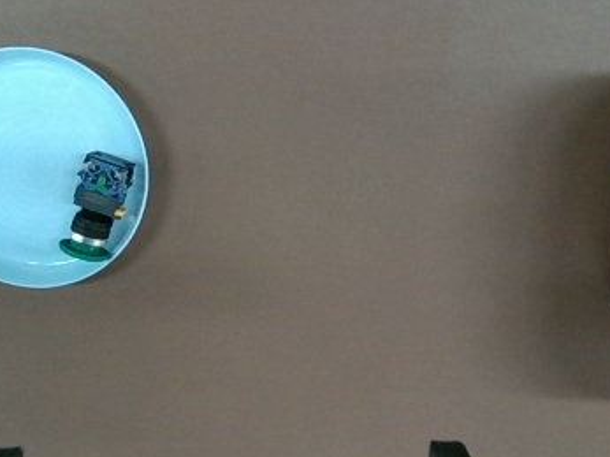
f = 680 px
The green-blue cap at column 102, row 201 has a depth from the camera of 49.4cm.
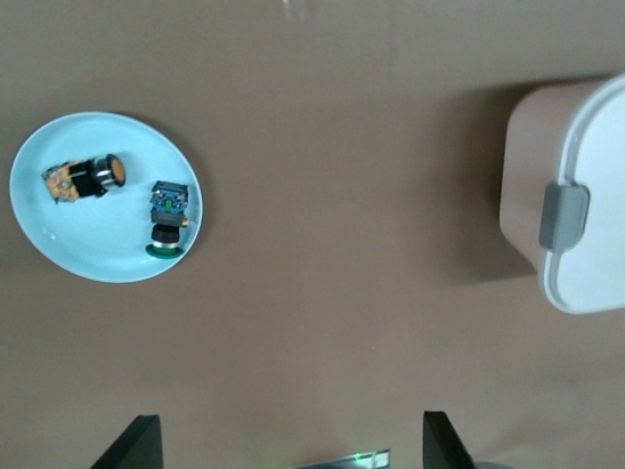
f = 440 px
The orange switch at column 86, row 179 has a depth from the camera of 44.2cm.
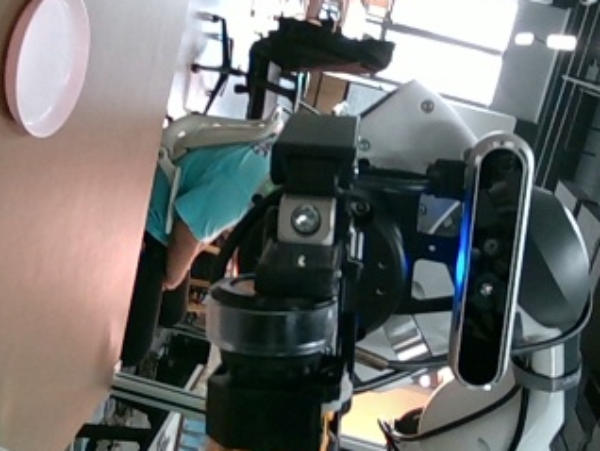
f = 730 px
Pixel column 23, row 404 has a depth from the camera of 112.4cm.
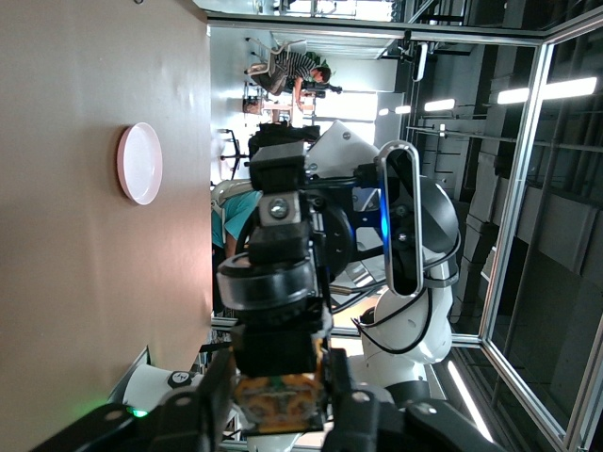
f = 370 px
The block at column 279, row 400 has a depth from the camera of 13.5cm.
